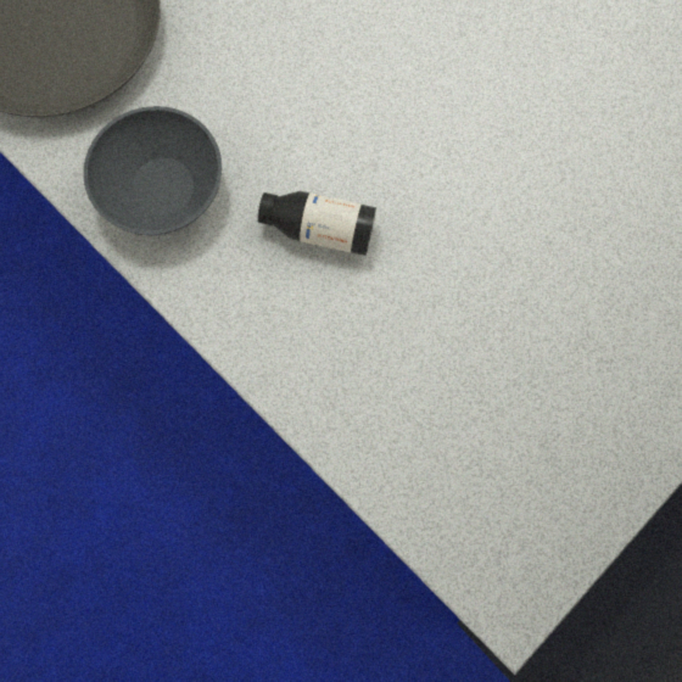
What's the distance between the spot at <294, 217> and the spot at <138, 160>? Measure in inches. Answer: 7
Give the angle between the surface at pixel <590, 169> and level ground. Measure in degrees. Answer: 0
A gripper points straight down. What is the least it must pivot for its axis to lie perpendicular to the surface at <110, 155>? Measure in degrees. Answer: 53
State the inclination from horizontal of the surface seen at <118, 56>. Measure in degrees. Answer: 0
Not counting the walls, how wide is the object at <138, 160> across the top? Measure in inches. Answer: 5
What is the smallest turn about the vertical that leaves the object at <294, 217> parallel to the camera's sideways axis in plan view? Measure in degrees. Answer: 13
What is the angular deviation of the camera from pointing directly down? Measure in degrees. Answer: 12
